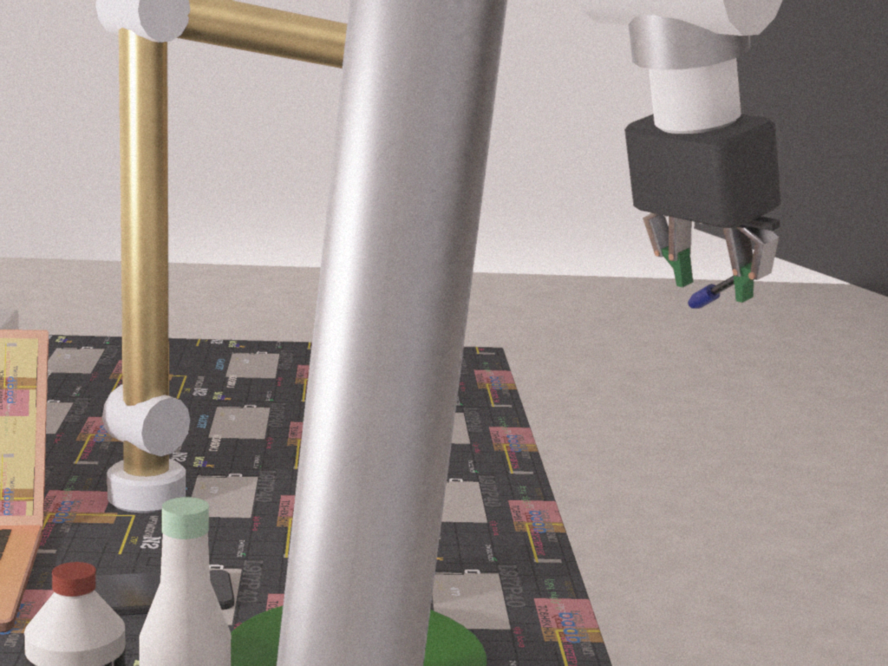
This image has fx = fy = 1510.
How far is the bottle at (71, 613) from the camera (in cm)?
103.8
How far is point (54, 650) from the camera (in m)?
1.047
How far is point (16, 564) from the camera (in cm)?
139.8
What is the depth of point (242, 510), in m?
1.581
